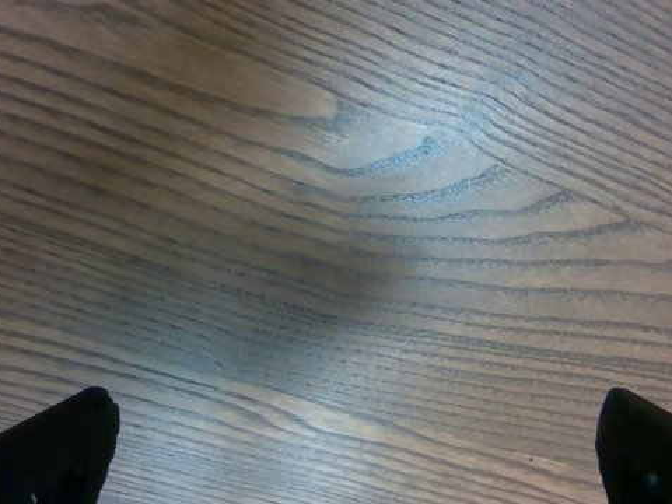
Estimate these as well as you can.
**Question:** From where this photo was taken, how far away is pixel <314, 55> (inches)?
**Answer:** 6.5 in or so.

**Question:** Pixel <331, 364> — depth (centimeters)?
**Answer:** Estimated at 19.6 cm.

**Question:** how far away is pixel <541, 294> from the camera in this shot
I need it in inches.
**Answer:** It's about 7.7 in away.

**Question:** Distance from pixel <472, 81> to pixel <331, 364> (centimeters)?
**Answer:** It comes to 12.8 cm.

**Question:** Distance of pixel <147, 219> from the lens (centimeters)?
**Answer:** Estimated at 17.5 cm.

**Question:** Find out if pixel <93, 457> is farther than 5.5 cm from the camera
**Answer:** Yes.

